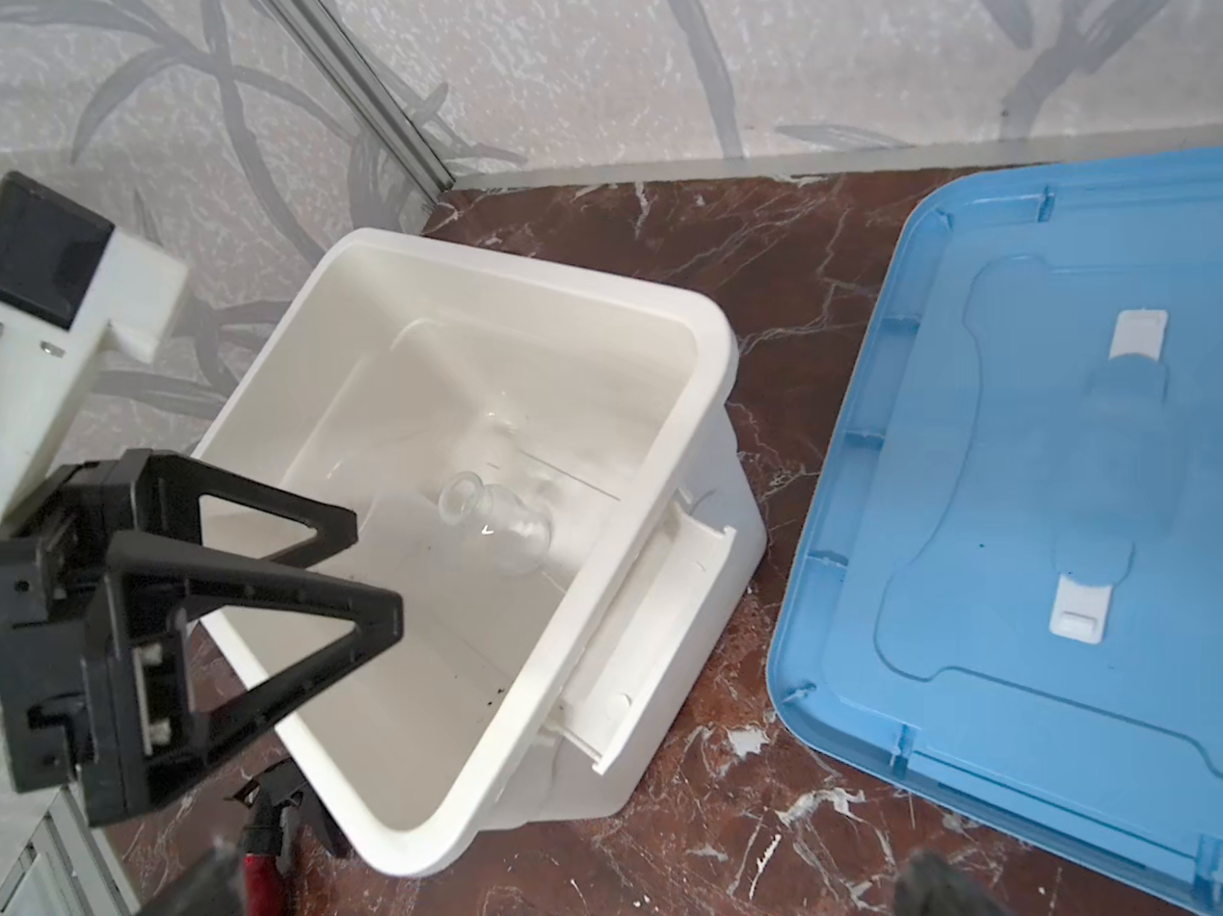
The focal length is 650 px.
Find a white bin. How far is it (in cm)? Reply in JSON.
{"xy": [440, 360], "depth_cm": 50.9}
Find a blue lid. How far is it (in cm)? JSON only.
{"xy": [1173, 440], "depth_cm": 30.1}
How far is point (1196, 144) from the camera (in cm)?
36.6
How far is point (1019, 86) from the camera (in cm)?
40.5
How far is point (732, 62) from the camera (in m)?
0.487
